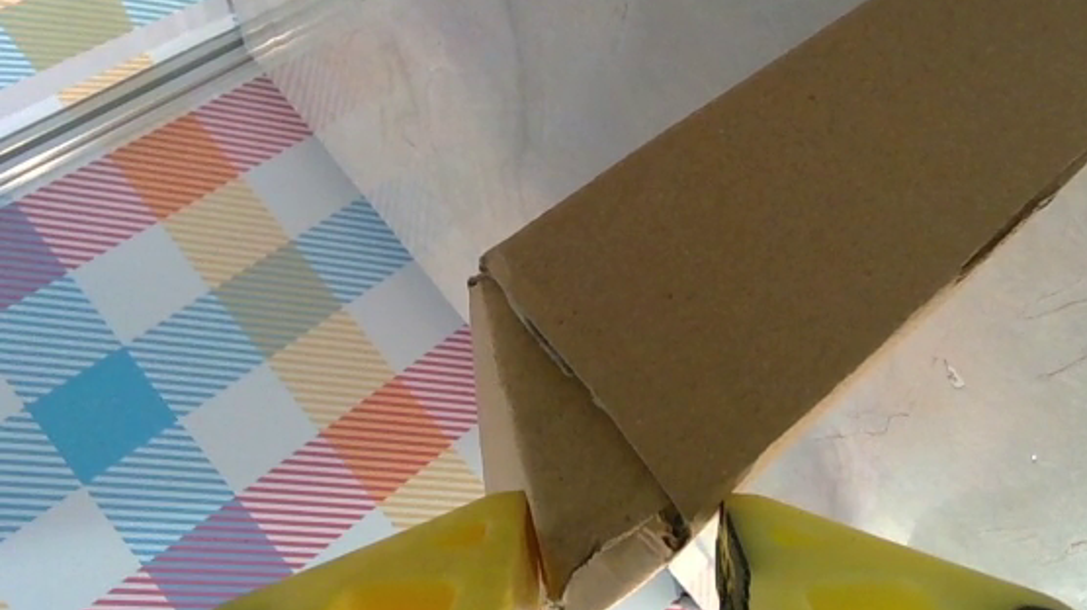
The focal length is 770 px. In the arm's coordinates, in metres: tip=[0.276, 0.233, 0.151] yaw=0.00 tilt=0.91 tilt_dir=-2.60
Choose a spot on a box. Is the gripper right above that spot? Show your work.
Box: pixel (667, 323)
Where the gripper would land: (628, 532)
Offset right in the picture ~ -0.011 m (measured in the arm's xy plane; from this camera angle, the point appears right of the landing spot)
Offset up in the picture ~ 0.016 m
Picture right, in the arm's axes = (cos(yaw), sin(yaw)) = (cos(0.00), sin(0.00)) = (1.000, 0.000)
Picture up, in the arm's axes = (-sin(yaw), cos(yaw)) = (0.000, 1.000)
Move = offset right * picture right + offset up * picture up = -0.011 * (1.000, 0.000) + 0.016 * (0.000, 1.000) = (-0.011, 0.016) m
Goal = tip + move = (0.276, 0.233) + (-0.011, 0.016) = (0.265, 0.249) m
Distance to move = sqrt((-0.011)**2 + 0.016**2) = 0.019 m
Lined up (within 0.02 m)? 0.019 < 0.02, so yes
